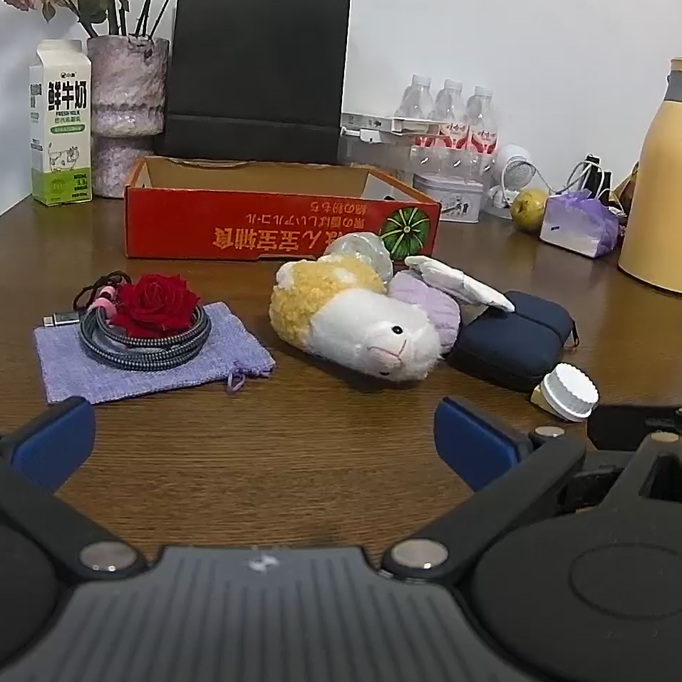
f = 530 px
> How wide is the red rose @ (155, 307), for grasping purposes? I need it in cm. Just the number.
5.2
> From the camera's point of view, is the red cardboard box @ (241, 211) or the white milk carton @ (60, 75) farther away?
white milk carton
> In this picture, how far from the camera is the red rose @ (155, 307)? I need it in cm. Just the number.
34.0
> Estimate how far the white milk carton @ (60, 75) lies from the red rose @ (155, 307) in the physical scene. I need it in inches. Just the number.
18.4
